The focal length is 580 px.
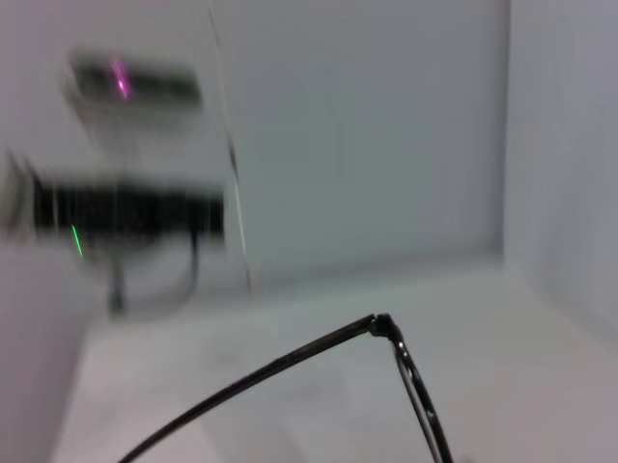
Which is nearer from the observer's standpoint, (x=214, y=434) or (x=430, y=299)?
(x=214, y=434)

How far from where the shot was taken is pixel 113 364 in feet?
2.073

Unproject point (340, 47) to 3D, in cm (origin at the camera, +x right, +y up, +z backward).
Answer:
(3.0, 22.4, -71.0)

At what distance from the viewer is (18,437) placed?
70.7 centimetres

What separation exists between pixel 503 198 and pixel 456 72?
0.637 feet

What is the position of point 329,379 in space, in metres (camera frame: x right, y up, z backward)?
(0.014, -0.146, -0.581)

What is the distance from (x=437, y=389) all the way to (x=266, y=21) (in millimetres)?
445

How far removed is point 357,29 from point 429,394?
43.0cm

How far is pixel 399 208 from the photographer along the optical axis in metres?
0.804

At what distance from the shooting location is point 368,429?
1.669 ft

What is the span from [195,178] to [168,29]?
173 millimetres

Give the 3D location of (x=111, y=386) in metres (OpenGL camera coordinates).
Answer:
(-0.207, -0.156, -0.597)

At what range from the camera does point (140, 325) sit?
706 millimetres

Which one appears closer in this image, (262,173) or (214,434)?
(214,434)

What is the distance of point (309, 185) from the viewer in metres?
0.760

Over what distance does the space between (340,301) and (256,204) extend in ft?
0.538

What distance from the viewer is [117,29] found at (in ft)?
2.101

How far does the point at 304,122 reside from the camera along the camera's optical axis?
0.730 meters

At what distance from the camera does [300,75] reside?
0.709m

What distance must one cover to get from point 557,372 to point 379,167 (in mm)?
336
